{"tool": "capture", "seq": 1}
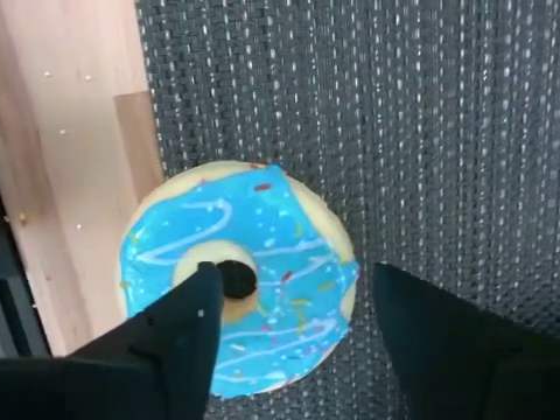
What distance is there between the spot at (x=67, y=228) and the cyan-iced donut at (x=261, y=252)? Roughly 0.080 m
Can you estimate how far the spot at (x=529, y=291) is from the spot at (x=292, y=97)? Roughly 0.110 m
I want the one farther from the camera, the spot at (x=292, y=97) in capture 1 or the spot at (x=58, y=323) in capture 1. The spot at (x=58, y=323) in capture 1
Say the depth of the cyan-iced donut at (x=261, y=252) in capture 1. Roughly 0.104 m
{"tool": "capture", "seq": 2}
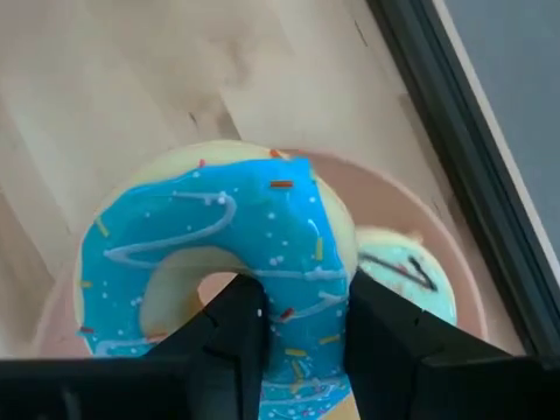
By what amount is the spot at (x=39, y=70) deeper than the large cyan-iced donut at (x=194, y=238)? Roughly 0.078 m
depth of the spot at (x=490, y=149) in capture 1 Roughly 0.128 m
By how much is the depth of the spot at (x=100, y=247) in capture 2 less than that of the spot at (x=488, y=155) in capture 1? 0.049 m
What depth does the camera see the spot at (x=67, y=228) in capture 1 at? Roughly 0.136 m
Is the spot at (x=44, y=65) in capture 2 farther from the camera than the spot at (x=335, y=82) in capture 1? Yes
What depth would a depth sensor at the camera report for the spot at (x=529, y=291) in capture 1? Roughly 0.140 m
